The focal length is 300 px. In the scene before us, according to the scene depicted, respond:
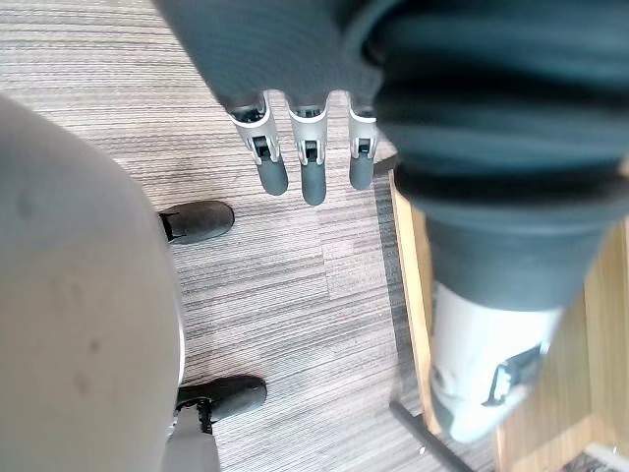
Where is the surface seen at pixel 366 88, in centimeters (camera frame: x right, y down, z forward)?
(0.8, -3.1, 5.9)

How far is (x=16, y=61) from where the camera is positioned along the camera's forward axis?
15.44 inches

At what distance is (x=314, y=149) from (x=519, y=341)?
0.107 metres

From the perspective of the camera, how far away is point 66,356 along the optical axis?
0.099 metres

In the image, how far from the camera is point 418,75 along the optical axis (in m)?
0.046

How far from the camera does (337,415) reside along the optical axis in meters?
0.604

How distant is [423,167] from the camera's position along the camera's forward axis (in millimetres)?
55

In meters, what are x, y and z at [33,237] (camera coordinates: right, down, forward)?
(-0.098, -0.002, 0.099)

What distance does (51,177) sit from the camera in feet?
0.365

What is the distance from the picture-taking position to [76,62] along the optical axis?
1.373 ft

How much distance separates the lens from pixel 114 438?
11.0 cm

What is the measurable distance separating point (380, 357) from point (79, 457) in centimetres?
60.3

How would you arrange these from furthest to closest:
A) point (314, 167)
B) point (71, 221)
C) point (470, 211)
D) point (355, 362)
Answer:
point (355, 362)
point (314, 167)
point (71, 221)
point (470, 211)

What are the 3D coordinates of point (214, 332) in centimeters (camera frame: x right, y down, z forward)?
(-19.0, 15.4, 51.1)

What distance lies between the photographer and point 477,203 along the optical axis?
0.051 m

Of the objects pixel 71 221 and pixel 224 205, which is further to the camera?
pixel 224 205

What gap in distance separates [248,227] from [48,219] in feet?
1.375

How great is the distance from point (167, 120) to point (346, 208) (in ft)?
1.118

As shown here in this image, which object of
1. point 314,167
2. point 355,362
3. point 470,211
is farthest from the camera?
point 355,362

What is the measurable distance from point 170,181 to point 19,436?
0.450 metres

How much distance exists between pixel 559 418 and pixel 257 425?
479mm

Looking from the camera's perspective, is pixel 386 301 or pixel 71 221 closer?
pixel 71 221
